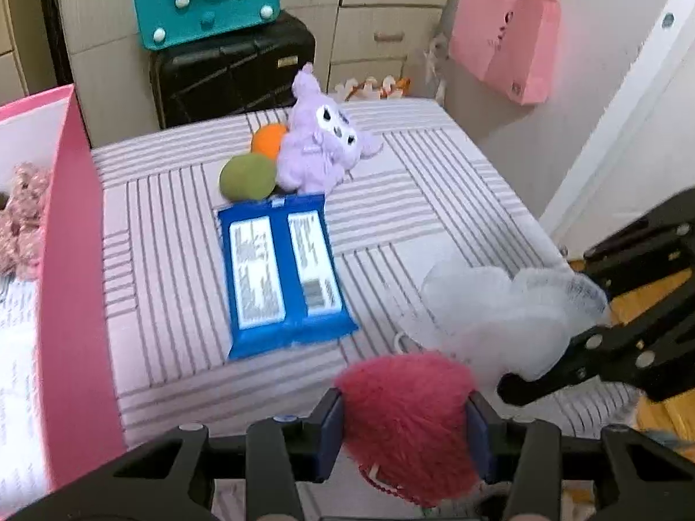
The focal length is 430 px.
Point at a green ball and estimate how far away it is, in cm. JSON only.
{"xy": [249, 175], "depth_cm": 29.6}
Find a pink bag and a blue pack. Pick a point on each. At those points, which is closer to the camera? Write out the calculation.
Pink bag: pixel (506, 26), depth ≈ 81.2 cm
Blue pack: pixel (284, 288), depth ≈ 26.7 cm
Comparison: 26.7 < 81.2
Answer: blue pack
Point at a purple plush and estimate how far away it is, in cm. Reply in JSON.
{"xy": [323, 147], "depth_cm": 32.2}
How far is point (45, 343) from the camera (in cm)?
13.2
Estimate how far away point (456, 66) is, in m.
1.065
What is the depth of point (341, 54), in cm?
105.4
